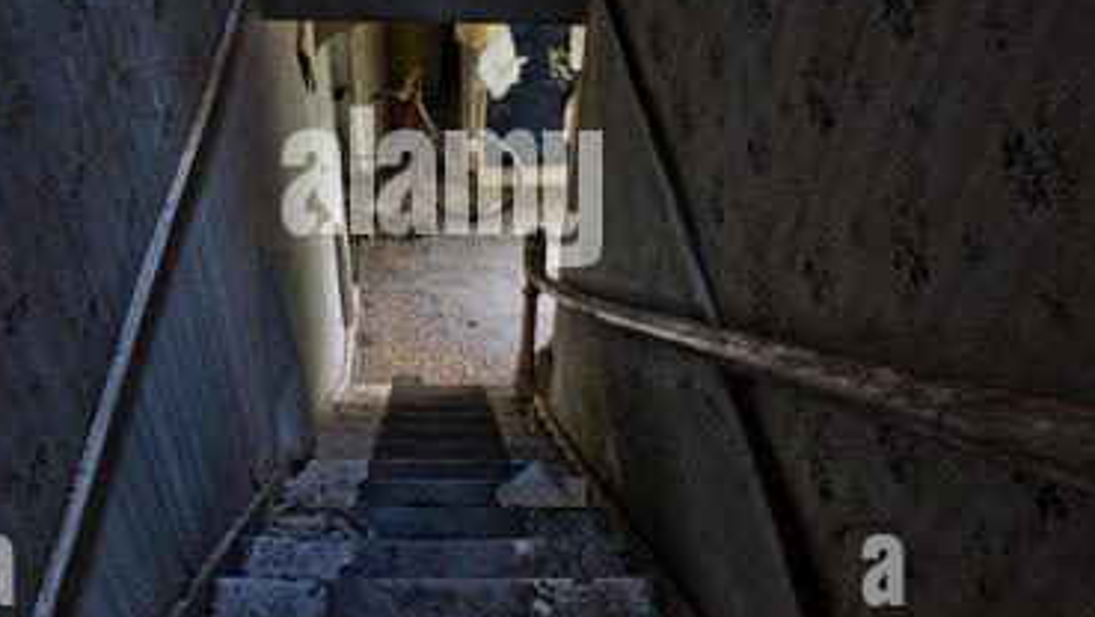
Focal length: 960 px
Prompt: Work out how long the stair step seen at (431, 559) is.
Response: 0.91 metres.

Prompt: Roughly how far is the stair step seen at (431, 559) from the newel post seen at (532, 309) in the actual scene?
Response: 2.12 metres.

